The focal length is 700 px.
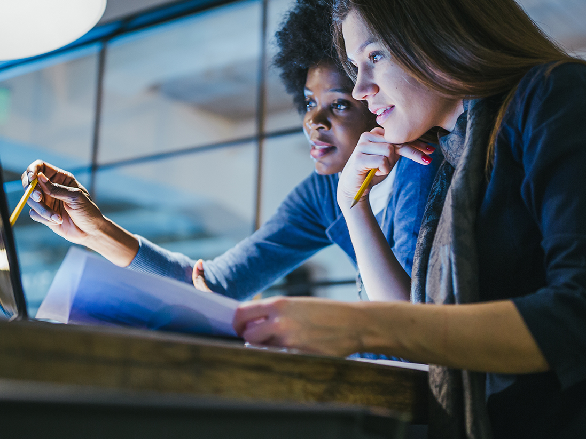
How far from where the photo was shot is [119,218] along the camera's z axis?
1469cm

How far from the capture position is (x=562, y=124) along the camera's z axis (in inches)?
28.9

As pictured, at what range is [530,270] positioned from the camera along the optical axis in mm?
787

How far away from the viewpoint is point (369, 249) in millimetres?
1277

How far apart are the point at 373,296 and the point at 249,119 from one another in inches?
352

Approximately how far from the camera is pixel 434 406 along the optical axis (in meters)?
0.74

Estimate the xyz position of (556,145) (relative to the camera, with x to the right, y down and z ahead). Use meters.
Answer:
(0.27, -0.08, 0.72)

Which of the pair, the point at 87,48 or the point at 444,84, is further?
the point at 87,48

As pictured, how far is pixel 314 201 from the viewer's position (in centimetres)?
166

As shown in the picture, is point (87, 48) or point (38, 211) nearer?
point (38, 211)

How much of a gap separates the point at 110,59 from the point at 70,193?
326 inches

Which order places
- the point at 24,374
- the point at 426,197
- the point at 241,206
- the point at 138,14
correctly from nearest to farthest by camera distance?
the point at 24,374
the point at 426,197
the point at 138,14
the point at 241,206

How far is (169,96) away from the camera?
960 cm

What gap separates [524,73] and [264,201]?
6976mm

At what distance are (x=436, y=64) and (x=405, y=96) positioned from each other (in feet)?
0.43

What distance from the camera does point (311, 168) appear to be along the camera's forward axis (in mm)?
8833

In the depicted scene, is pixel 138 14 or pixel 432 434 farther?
pixel 138 14

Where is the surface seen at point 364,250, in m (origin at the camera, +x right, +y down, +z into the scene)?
(0.13, 0.06, 1.28)

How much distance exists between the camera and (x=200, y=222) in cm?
1404

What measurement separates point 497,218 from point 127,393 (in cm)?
54

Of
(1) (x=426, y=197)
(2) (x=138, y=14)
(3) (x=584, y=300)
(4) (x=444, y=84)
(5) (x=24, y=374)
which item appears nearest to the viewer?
(5) (x=24, y=374)

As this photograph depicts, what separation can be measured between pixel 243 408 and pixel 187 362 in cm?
9

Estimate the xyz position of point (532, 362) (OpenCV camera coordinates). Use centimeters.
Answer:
(22, 13, 65)
